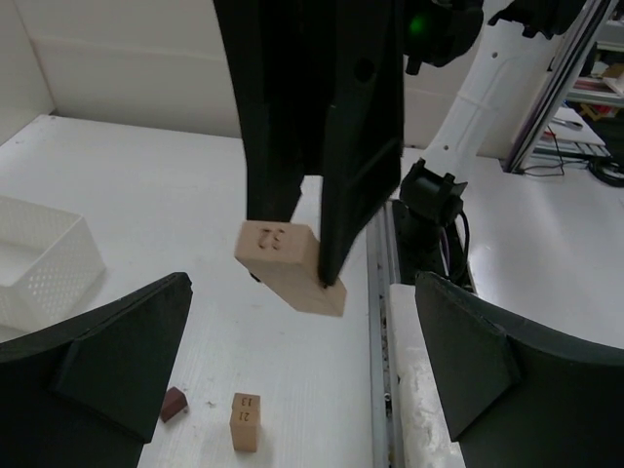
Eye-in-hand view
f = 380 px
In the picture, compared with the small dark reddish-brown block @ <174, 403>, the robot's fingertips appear higher.
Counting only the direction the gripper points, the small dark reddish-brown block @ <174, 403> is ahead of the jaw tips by 3.7 centimetres.
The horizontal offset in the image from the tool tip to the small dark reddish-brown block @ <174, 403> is 14.3 centimetres left.
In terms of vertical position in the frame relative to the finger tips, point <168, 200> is further up.
